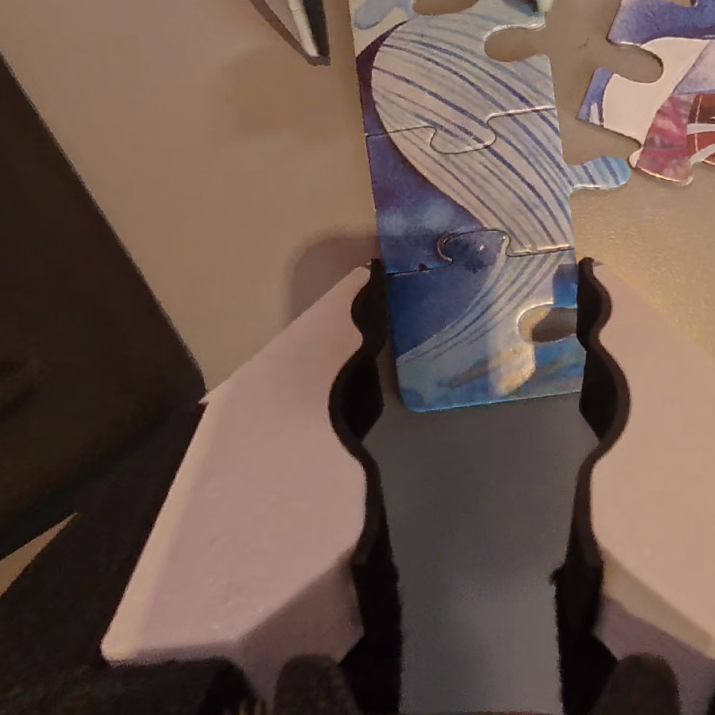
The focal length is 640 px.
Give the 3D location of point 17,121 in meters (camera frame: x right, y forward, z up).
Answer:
(-0.076, 0.169, 0.056)

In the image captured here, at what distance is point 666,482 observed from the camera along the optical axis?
7.4 centimetres

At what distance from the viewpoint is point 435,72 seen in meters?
0.152

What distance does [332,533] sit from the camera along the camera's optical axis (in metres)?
0.076

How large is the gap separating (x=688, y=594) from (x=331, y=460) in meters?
0.045

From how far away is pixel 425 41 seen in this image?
153 mm

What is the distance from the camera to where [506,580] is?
0.152m

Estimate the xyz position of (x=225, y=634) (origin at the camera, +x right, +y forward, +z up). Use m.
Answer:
(-0.011, 0.068, -0.027)

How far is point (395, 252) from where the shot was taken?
0.510 feet

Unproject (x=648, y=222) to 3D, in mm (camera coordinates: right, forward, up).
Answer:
(71, 142, 33)

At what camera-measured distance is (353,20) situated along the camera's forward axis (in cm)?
15.7

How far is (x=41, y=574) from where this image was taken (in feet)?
0.253

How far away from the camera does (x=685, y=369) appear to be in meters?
0.091
